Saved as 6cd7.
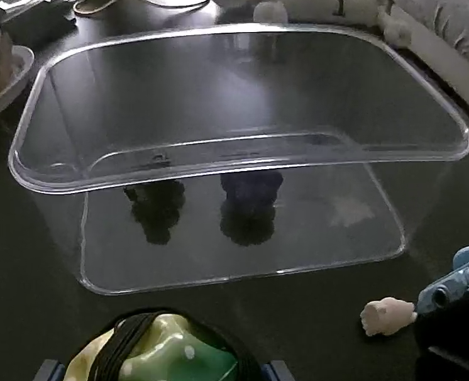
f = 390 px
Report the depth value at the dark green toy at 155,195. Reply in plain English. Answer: Roughly 8.6 in from the viewpoint.
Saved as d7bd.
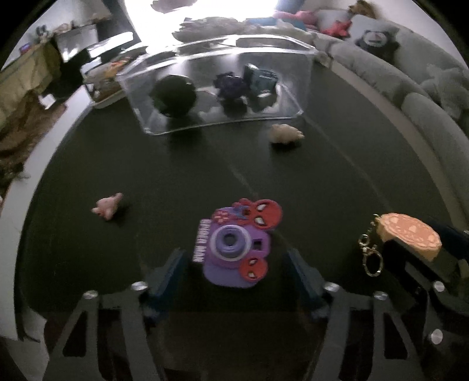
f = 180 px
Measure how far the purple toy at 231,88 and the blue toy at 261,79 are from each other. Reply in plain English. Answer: Roughly 1.3 in in a straight line.
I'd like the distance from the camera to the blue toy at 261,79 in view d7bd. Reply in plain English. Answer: 6.2 in from the camera.
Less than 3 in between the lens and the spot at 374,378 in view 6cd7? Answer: no
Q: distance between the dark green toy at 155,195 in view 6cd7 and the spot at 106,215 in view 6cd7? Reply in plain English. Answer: About 2.1 in apart.
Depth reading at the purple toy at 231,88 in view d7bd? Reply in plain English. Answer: I'd say 6.5 in.
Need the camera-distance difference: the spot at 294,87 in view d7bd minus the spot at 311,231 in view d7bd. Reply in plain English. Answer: Estimated 1.4 in.
